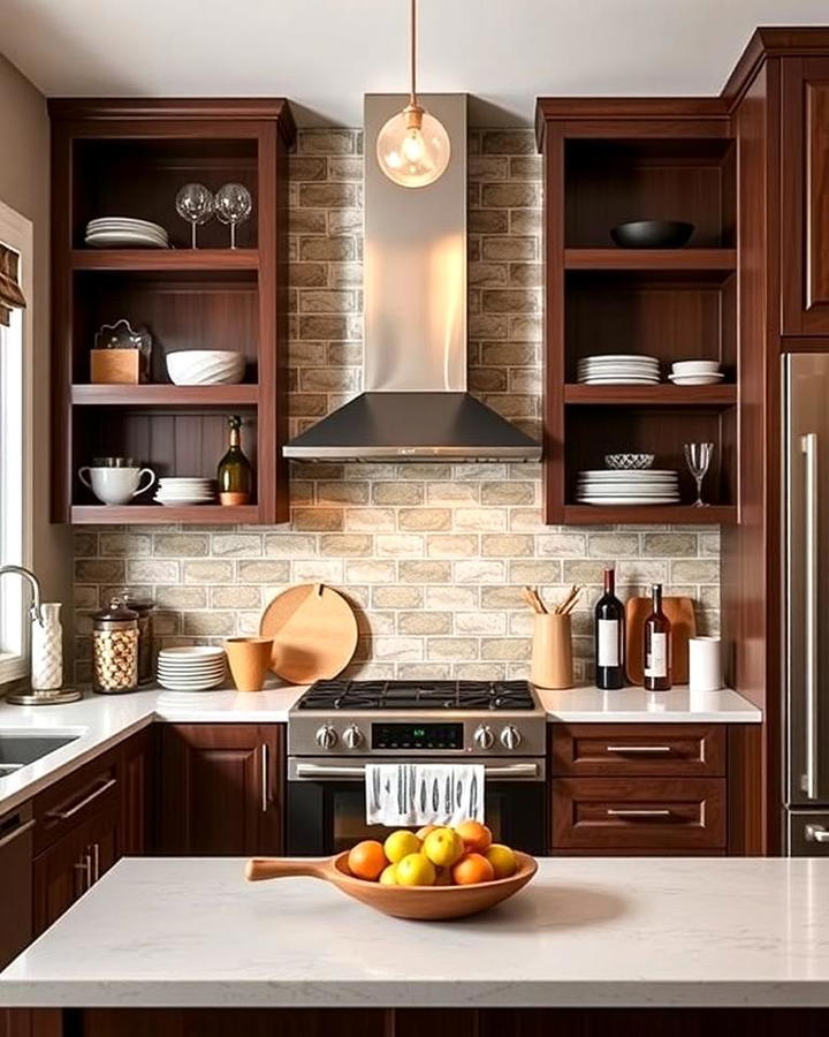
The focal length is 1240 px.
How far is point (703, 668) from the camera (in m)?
3.99
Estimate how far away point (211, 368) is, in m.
4.04
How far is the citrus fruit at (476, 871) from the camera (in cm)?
178.5
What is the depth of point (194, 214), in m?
4.08
